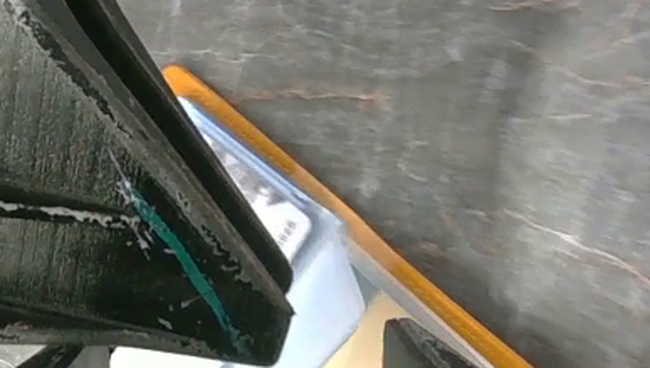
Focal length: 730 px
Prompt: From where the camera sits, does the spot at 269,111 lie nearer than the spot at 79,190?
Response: Nope.

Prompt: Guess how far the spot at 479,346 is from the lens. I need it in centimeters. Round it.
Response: 18 cm.

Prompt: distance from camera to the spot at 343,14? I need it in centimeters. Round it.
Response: 21 cm.

